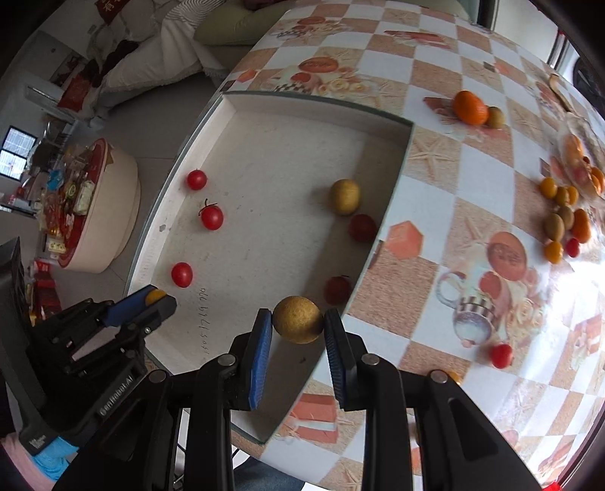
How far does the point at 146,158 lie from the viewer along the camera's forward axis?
1.147 m

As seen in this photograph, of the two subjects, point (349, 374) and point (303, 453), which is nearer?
point (349, 374)

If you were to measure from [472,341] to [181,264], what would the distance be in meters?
0.270

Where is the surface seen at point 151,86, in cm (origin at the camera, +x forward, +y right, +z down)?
(112.1, -108.3, -128.2)

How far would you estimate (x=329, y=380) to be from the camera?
0.566 feet

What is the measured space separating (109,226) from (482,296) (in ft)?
4.312

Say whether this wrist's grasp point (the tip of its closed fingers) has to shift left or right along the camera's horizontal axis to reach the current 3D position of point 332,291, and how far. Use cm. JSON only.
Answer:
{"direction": "right", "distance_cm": 2.5}

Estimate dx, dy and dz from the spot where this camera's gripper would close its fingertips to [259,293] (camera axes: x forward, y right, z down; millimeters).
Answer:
(65, -33, -7)

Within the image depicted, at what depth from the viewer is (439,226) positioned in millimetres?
165

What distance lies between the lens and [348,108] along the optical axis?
0.171 metres

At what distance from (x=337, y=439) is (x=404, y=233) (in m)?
0.189

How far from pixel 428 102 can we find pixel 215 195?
25.1 cm

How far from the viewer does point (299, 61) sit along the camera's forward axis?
231 mm

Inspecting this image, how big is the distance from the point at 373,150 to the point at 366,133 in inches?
0.83

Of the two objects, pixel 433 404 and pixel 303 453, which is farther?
pixel 303 453

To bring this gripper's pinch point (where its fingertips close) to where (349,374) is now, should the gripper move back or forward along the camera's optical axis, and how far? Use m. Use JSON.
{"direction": "back", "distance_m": 0.060}

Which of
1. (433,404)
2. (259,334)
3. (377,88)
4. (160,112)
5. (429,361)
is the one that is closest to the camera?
(433,404)

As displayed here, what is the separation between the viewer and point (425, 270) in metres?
0.164

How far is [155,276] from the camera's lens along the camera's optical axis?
0.769ft

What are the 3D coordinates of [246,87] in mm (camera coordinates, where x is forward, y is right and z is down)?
(247, -68, -230)

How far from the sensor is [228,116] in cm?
23.5

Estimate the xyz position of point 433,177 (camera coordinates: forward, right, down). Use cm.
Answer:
(17.0, 12.0, -7.1)

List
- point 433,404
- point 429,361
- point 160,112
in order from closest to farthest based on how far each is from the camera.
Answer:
point 433,404 → point 429,361 → point 160,112

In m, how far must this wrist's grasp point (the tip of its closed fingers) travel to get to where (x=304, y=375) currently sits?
0.076

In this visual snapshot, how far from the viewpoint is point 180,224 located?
23.2 cm

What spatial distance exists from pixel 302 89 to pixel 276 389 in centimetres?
31.5

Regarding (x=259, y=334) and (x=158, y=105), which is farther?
(x=158, y=105)
